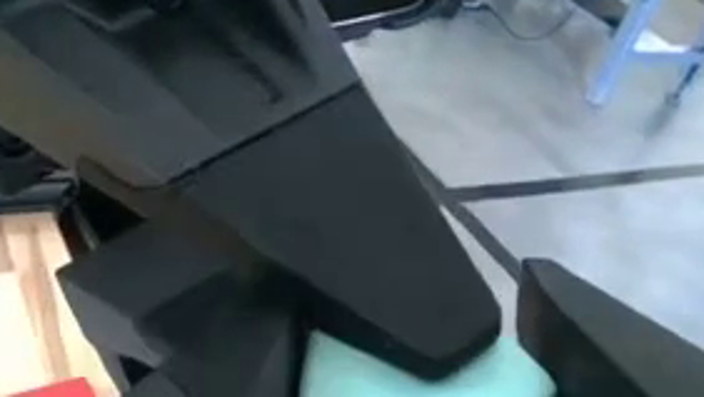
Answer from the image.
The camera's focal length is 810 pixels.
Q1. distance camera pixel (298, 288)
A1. Looks like 102 mm.

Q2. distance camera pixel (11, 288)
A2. Looks like 498 mm.

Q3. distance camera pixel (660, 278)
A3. Looks like 2478 mm.

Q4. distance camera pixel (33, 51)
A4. Looks like 114 mm.

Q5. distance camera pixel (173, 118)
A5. Looks like 111 mm.

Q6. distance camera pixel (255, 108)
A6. Looks like 114 mm.

